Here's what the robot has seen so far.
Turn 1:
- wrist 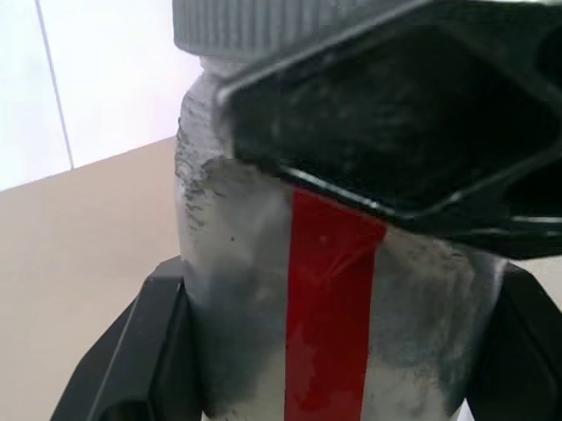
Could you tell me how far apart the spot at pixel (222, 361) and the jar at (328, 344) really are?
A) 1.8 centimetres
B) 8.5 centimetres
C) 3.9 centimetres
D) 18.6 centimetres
A) 1.8 centimetres
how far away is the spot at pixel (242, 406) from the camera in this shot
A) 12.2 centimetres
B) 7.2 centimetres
B) 7.2 centimetres
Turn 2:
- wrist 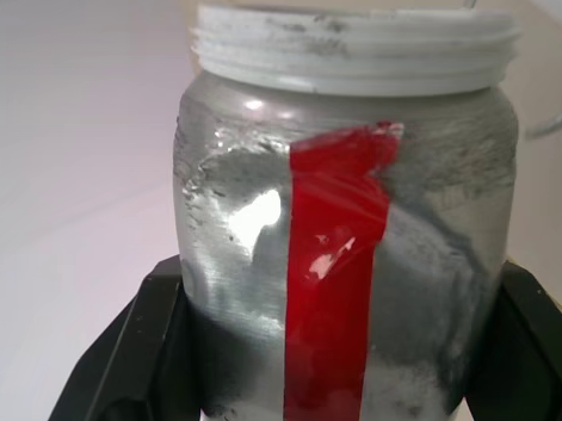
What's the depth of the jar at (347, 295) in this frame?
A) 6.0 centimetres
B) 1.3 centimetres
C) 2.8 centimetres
A) 6.0 centimetres
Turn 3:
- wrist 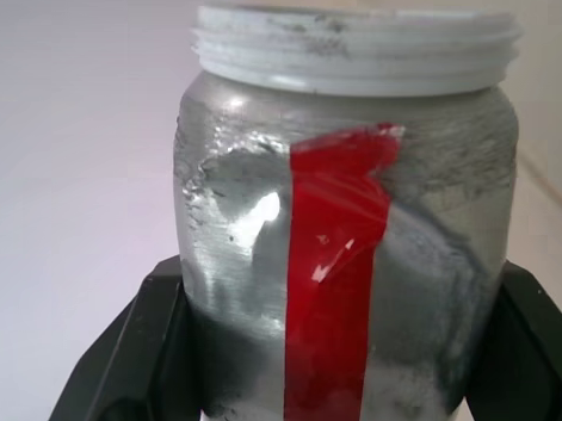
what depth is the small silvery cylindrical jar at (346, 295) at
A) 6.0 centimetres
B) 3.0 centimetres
A) 6.0 centimetres
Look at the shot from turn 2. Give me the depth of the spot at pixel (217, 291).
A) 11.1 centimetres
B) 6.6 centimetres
B) 6.6 centimetres
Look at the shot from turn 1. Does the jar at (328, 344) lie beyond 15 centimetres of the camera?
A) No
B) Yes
A) No
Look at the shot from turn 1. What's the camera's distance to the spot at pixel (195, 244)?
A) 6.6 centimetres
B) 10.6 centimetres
A) 6.6 centimetres
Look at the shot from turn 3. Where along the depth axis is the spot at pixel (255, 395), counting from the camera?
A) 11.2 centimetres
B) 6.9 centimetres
B) 6.9 centimetres
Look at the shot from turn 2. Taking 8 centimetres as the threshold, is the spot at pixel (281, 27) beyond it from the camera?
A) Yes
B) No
B) No
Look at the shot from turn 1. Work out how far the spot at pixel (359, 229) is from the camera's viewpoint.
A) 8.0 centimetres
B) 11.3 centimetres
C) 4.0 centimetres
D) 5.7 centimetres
D) 5.7 centimetres
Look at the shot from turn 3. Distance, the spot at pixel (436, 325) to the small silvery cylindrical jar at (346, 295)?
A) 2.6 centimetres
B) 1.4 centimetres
B) 1.4 centimetres
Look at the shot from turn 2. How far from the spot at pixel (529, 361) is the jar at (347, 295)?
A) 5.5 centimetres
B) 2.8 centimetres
B) 2.8 centimetres
